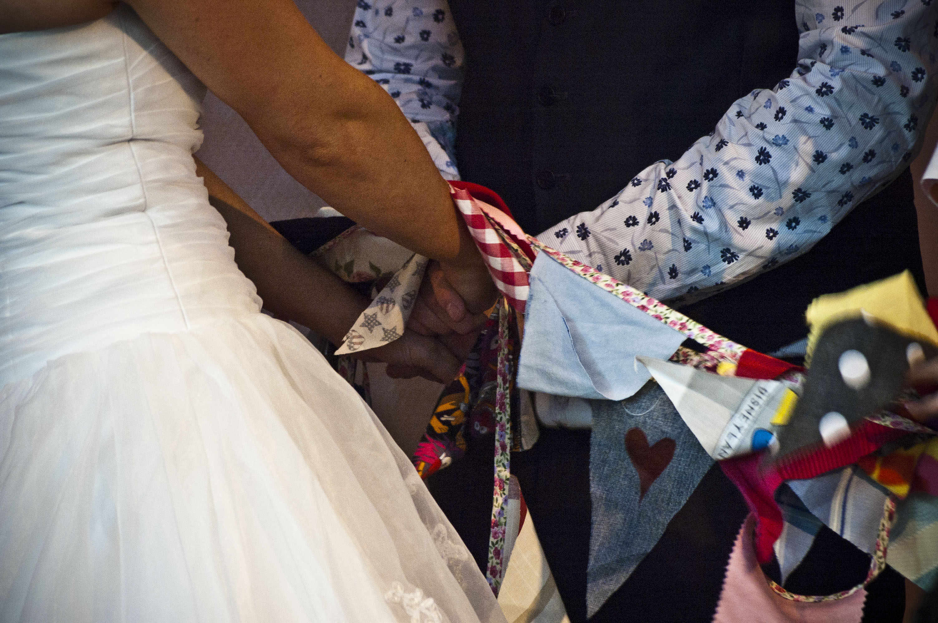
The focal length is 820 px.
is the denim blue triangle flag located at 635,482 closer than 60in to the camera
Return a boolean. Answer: true
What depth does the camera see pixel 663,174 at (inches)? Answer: ~33.3in
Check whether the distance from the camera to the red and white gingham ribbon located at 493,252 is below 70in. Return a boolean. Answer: true
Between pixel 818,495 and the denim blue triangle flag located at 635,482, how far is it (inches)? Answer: ~6.2in
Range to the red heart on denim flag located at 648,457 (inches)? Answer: ~28.4in
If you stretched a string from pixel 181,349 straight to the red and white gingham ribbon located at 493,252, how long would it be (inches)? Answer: ~11.9in
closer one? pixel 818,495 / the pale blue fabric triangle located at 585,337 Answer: pixel 818,495
